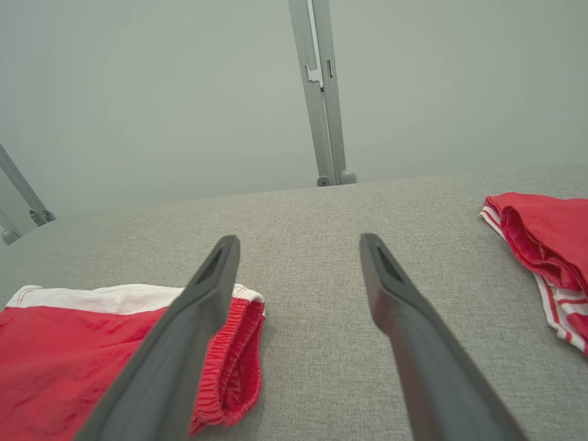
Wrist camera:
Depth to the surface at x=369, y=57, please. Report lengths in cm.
53.8
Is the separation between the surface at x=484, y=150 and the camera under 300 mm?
No
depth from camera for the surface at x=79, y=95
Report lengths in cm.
69.1
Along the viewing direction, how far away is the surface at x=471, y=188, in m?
0.378
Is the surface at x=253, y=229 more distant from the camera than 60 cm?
No
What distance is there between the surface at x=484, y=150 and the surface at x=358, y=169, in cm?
24.2
